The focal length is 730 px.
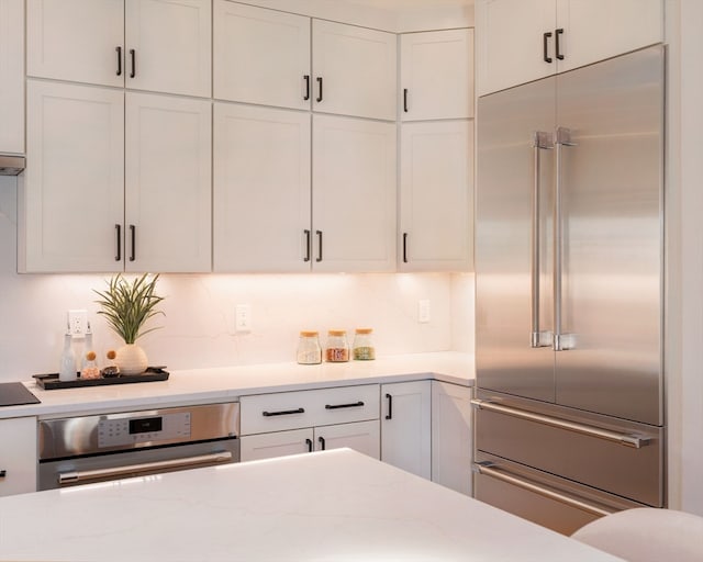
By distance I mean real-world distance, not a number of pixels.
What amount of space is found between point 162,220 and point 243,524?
6.42ft

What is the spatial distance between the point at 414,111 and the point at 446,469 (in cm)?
168

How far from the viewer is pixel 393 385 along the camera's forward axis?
3.17m

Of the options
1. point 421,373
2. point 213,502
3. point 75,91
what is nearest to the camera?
point 213,502

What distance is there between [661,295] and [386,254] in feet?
4.70

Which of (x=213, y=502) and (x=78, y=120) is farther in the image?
(x=78, y=120)

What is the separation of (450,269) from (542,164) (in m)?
0.88

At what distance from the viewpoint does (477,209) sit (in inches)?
119

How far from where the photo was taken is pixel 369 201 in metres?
3.42

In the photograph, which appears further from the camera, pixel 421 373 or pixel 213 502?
pixel 421 373

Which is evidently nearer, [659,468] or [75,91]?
[659,468]

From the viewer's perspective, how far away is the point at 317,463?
153 cm

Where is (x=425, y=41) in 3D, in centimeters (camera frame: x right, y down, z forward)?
(35, -115, 346)

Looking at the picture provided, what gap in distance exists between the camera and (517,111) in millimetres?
2850

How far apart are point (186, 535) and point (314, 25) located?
8.70ft

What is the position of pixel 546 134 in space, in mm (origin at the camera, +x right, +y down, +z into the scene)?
(722, -543, 2686)

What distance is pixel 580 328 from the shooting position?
8.38 ft

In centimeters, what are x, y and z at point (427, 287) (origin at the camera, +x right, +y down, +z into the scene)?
(42, 3, 398)

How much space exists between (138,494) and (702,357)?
1.73m

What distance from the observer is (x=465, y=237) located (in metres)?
3.42

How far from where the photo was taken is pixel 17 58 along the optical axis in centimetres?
262

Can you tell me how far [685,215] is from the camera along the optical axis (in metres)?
2.25

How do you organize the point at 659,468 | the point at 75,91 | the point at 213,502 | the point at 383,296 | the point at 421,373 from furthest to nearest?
the point at 383,296 > the point at 421,373 > the point at 75,91 > the point at 659,468 > the point at 213,502
